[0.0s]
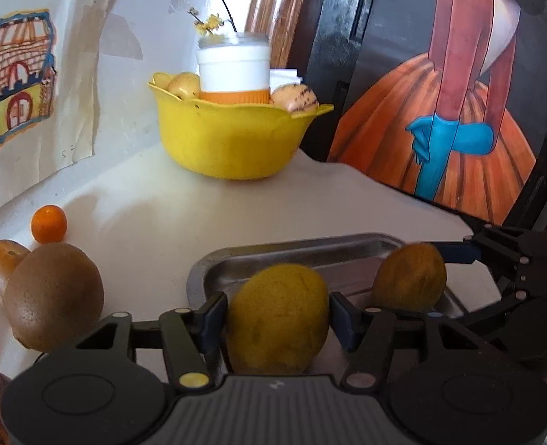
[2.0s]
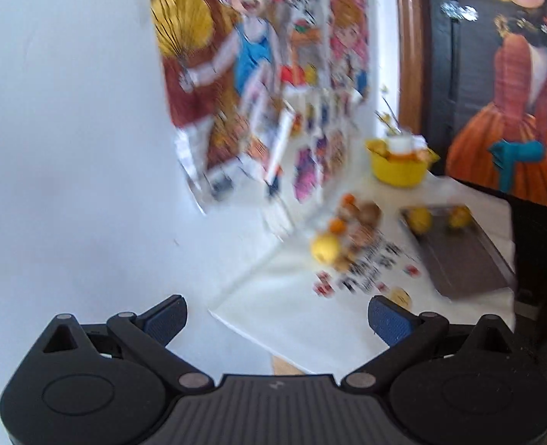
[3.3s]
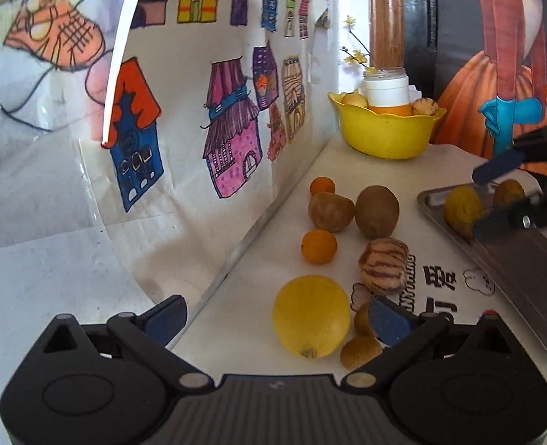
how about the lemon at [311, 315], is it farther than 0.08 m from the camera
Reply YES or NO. YES
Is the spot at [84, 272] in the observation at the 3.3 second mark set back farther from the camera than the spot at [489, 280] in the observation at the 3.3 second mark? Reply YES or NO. NO
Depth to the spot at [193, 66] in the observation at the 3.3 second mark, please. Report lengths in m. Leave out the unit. 0.162
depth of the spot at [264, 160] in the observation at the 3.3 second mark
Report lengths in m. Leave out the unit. 0.278
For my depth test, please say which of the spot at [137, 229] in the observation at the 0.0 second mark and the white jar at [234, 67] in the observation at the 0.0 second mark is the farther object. white jar at [234, 67] in the observation at the 0.0 second mark
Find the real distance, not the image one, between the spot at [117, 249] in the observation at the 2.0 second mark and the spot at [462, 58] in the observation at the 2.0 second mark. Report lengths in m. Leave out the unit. 1.147
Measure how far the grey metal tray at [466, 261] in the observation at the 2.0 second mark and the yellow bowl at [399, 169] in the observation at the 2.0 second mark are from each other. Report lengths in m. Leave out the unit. 0.317
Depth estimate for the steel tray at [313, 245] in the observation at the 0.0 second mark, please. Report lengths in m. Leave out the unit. 0.231
